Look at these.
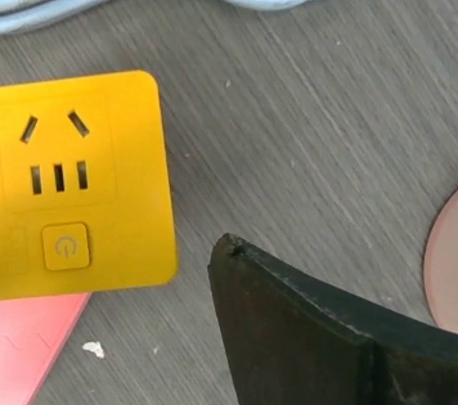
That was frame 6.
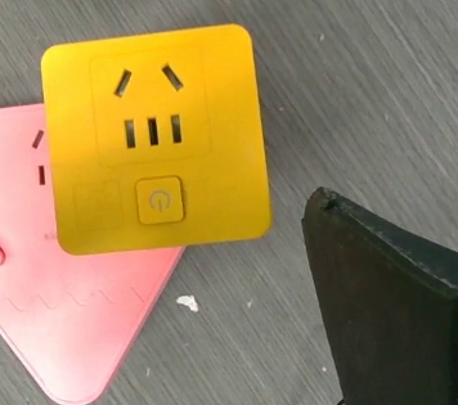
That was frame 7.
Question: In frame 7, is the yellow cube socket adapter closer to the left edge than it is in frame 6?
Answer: no

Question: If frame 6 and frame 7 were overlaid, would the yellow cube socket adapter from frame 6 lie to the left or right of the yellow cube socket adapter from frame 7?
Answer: left

